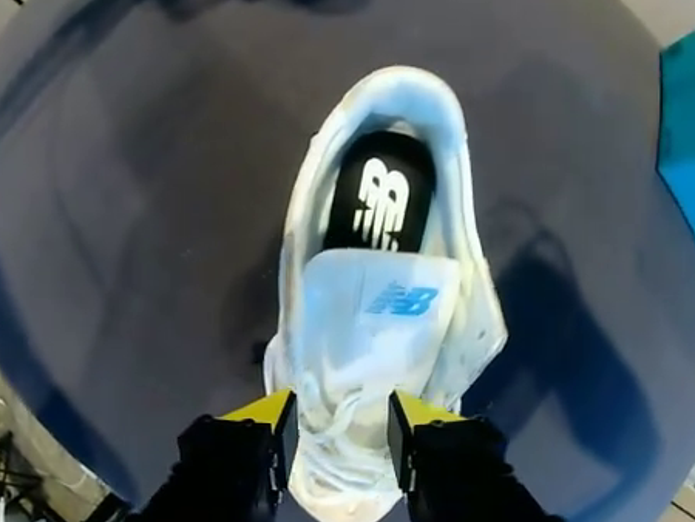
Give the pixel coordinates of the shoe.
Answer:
(369, 311)

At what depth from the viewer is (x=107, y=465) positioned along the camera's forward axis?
211 mm

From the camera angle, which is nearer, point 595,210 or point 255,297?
point 255,297

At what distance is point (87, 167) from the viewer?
0.21 m

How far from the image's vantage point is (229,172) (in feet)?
0.73

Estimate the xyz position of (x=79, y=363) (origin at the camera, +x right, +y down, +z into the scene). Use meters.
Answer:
(-0.246, 0.092, 0.212)

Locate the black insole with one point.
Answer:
[377,201]

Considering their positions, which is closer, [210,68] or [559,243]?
[210,68]

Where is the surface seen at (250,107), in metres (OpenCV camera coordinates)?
(-0.074, -0.119, 0.224)

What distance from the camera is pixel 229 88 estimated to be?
0.730 feet

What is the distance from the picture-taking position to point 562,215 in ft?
0.79

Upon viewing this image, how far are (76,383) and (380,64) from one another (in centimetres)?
39.6

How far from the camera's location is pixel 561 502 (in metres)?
0.25

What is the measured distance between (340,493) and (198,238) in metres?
0.20

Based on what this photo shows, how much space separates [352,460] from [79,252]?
10.64 inches

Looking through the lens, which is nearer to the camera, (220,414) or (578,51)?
(220,414)

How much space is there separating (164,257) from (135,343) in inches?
3.04

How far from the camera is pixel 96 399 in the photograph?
0.21 metres

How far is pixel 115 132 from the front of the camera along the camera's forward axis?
8.47 inches
